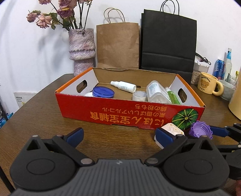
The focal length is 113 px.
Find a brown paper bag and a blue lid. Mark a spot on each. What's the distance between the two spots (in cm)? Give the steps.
Brown paper bag: pixel (118, 45), depth: about 47.2 cm
Blue lid: pixel (103, 92), depth: about 32.7 cm
Gap across the image: about 23.1 cm
Depth gap = 47.2 - 32.7 = 14.5 cm
Distance = sqrt(gap across the image^2 + depth gap^2) = sqrt(23.1^2 + 14.5^2) = 27.3 cm
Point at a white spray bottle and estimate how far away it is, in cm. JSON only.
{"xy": [123, 86], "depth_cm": 37.6}
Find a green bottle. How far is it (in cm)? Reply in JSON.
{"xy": [173, 97], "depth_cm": 29.2}
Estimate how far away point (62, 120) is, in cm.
25.1
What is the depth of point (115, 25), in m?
0.435
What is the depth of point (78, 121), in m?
0.249
